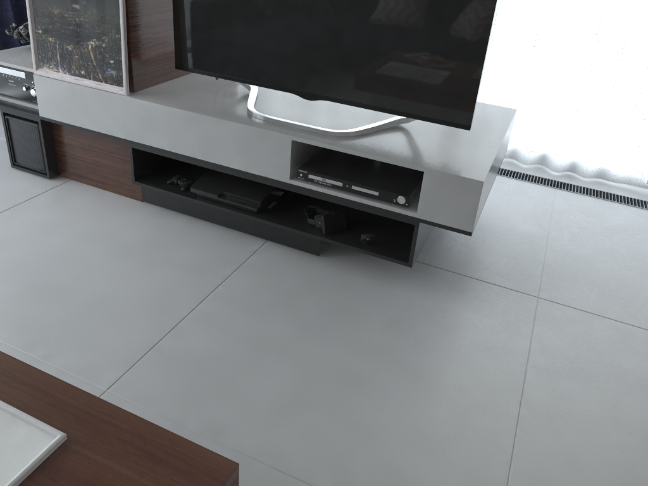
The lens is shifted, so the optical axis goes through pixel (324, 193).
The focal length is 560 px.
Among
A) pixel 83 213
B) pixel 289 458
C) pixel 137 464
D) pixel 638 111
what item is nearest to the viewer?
pixel 137 464

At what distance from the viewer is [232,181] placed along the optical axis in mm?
2309

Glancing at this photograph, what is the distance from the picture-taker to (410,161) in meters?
1.85

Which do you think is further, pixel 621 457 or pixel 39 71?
pixel 39 71

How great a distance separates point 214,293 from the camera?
6.43 ft

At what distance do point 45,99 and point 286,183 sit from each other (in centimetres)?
119

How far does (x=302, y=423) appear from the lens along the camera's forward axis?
58.7 inches

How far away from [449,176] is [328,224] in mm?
528

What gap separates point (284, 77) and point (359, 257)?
763 mm

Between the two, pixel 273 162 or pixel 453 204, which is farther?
pixel 273 162

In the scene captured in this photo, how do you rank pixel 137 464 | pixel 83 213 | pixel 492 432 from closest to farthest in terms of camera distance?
1. pixel 137 464
2. pixel 492 432
3. pixel 83 213

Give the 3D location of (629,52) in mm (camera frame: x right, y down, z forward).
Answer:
(1529, -706, 2799)

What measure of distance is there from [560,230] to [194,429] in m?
1.86

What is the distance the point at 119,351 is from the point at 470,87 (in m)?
1.39

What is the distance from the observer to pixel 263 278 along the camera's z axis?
2.06 m

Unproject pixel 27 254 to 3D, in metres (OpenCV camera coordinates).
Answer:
(-1.10, 0.23, 2.08)

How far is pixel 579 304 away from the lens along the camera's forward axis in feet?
6.78

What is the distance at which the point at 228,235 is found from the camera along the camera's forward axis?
2.30 m

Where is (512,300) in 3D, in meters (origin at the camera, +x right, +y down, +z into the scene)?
(0.69, 0.40, 2.05)

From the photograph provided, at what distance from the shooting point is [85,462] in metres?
0.97

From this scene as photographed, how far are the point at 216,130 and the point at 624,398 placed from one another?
1612mm

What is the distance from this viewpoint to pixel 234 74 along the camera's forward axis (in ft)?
7.29

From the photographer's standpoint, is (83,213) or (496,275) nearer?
(496,275)
